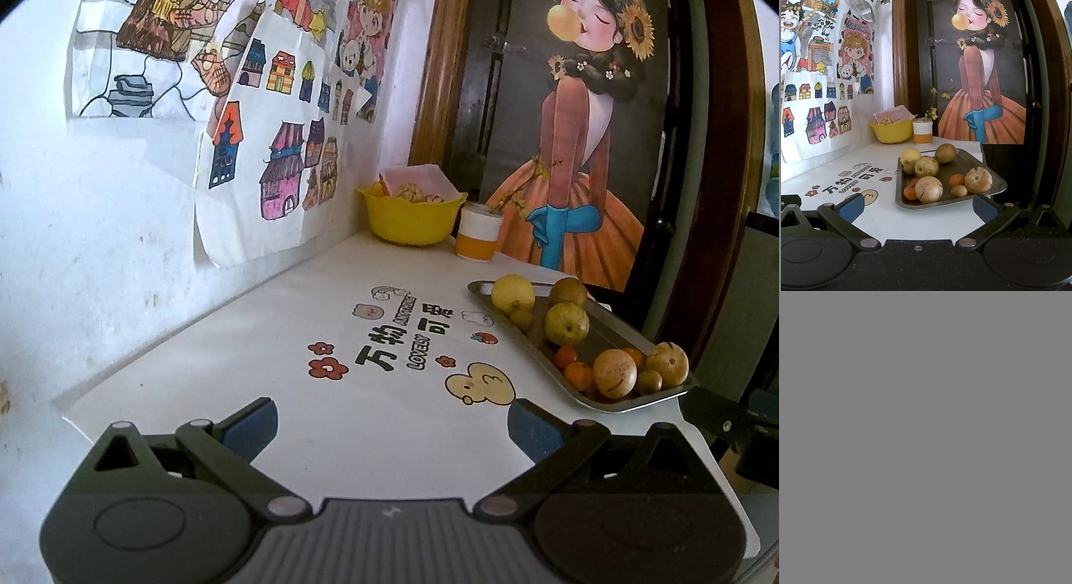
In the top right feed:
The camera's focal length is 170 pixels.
Judging from the image, how far is the lemon near (x=910, y=156) from the yellow bowl near (x=893, y=133)? No need to be exact.

11 inches

Which is further into the scene, the tan round fruit near (x=929, y=189) or the lemon near (x=910, y=156)?

the lemon

Is distance camera to the surface at (x=914, y=42) smaller than 80 inches? Reply YES or NO.

YES

Which is the far one, the brown round fruit near (x=946, y=152) or the steel tray near (x=999, y=184)?

the brown round fruit

What distance is the yellow bowl near (x=893, y=133) from the camera at? No need to be exact.

27 inches

How far away does the surface at (x=1021, y=115) sit from the point where this was shot? No need to be exact.

38 inches

The surface at (x=978, y=89) is less than 20 inches from camera, true? Reply YES or NO.

NO

